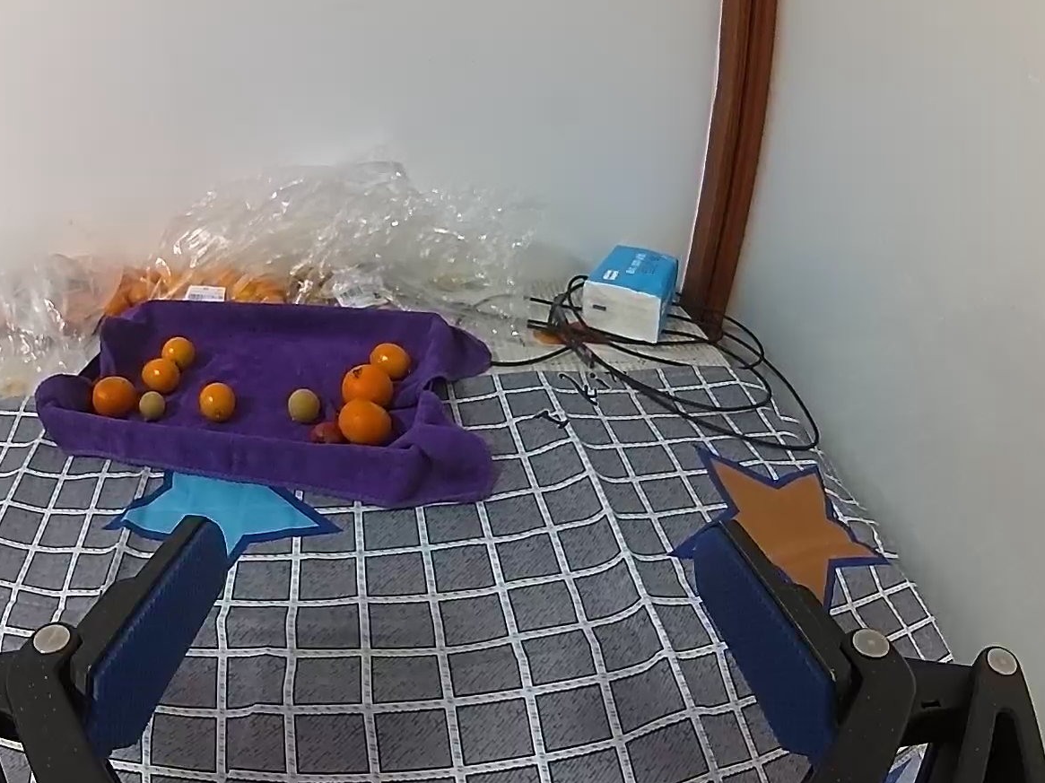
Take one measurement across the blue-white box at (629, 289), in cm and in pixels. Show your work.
Physical span ≈ 9.2 cm
Endpoints: (588, 276), (669, 303)
Span in pixels = √((669 − 588)² + (303 − 276)²) = 85 px
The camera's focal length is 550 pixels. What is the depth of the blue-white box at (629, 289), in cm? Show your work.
Depth = focal length × physical span / span in pixels = 550 × 9.2 / 85 = 59.5 cm
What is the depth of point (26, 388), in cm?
43.8
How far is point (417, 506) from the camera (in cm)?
37.6
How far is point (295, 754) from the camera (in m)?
0.218
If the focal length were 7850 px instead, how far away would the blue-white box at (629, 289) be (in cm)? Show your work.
Depth = focal length × physical span / span in pixels = 7850 × 9.2 / 85 = 849.6 cm
